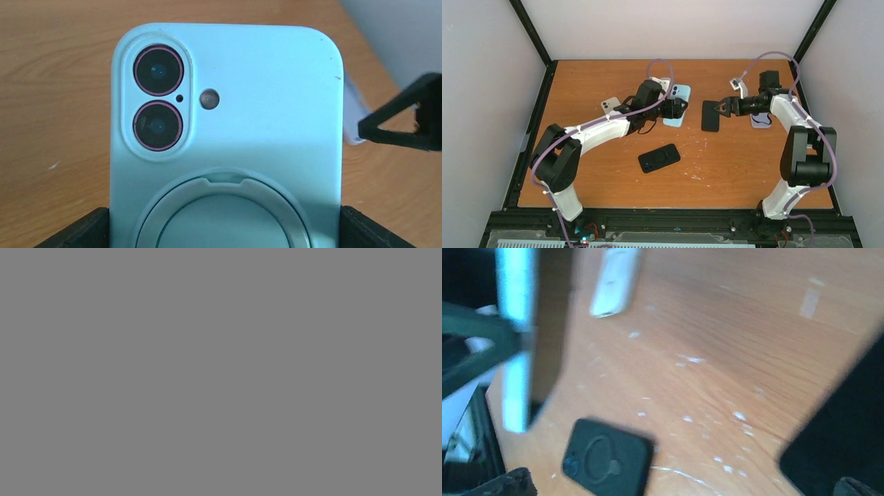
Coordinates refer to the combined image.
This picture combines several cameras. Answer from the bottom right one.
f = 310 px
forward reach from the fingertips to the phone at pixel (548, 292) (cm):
9
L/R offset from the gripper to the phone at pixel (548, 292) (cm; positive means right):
-7
